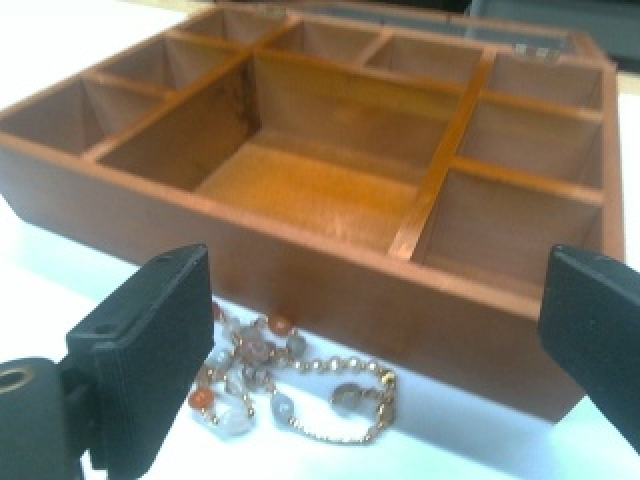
**Estimate the distance between the camera and the point at <323, 291>. Give it in millimetres.**
~150 mm

**Taking depth into account, what's the distance between the point at <323, 291> and the point at <331, 255>? Give it in millimetres.**
~20 mm

**Compute the depth of the point at <597, 71> in camera coordinates. Give it in millimetres.**
~234 mm

**Which of the point at <251, 147> and the point at <563, 283> is at the front, depth-wise?**
The point at <563, 283>

**How far is the point at <135, 139> from me, looking through this camera? Give it in millimetres.**
~187 mm

**What's the camera depth reading for the point at <331, 255>? Give it in millimetres.**
~135 mm

**From the camera, how far is the point at <323, 69>? Give it in millimetres.**
~235 mm

